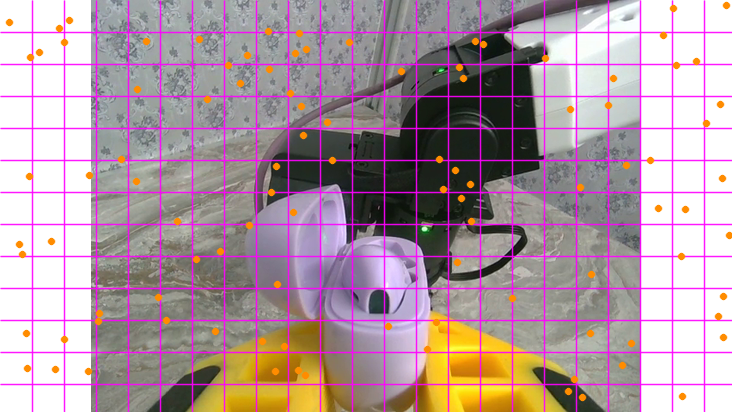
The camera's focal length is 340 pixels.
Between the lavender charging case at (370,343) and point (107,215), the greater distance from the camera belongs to point (107,215).
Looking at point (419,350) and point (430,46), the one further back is point (430,46).
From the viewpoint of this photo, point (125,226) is 40.5 centimetres away.
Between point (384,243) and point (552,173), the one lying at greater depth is point (552,173).
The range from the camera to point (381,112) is 90.9 centimetres.
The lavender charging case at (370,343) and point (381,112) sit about 89.7 centimetres from each other.
